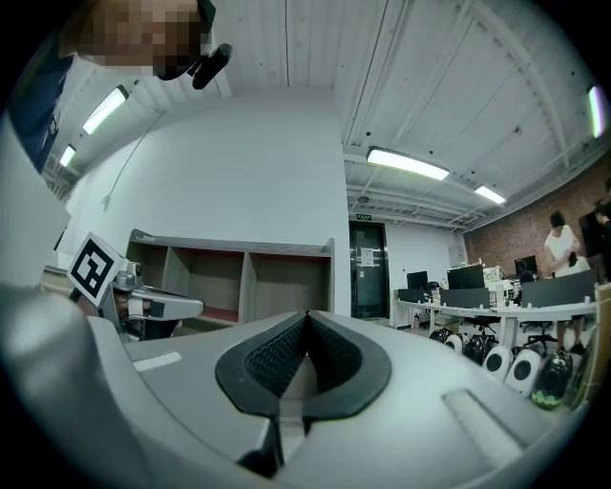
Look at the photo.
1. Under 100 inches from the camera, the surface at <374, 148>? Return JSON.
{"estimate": true}
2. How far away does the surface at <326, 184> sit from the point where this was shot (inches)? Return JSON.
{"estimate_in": 24.5}
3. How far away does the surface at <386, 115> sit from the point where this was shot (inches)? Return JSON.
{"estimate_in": 46.6}
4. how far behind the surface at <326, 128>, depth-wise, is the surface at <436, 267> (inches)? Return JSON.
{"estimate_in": 92.1}
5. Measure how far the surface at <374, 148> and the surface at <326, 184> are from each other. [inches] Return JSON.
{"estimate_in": 43.0}
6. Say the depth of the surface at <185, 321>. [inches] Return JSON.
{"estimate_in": 16.9}
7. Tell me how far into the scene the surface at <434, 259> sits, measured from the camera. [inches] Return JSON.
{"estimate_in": 124.2}
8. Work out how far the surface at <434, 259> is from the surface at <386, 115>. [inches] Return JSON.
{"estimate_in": 148.9}
